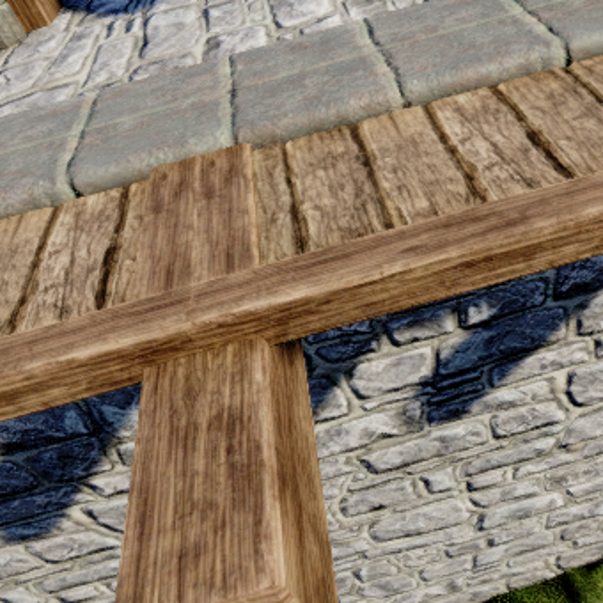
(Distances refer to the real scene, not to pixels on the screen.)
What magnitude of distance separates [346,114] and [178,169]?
54 centimetres

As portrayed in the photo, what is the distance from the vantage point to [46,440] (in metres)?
3.74

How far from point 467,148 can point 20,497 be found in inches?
153

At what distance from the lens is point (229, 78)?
1973 millimetres

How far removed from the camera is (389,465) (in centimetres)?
454

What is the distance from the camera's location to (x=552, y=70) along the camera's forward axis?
1.63 metres

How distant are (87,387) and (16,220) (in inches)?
28.7

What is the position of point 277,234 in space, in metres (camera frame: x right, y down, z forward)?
(-0.06, -0.17, 1.45)

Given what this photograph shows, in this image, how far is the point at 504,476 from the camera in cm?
495

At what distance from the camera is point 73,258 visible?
1.61m

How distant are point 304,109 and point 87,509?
3.66m

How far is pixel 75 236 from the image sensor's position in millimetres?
1674

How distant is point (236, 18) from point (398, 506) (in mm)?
4124

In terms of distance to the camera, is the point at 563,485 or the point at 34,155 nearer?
the point at 34,155

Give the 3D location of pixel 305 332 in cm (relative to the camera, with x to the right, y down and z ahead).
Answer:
(2, 6, 134)

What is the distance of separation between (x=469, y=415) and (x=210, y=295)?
3311mm

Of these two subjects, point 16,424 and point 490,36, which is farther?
point 16,424

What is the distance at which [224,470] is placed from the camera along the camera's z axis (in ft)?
3.74

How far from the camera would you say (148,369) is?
4.46 ft

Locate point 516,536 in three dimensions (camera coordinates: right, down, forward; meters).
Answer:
(2.18, 2.31, 5.92)

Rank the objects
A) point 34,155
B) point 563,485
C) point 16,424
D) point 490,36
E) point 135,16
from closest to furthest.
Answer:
point 490,36
point 34,155
point 135,16
point 16,424
point 563,485

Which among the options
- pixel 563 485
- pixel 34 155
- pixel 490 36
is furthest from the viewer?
pixel 563 485

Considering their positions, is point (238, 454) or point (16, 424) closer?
point (238, 454)
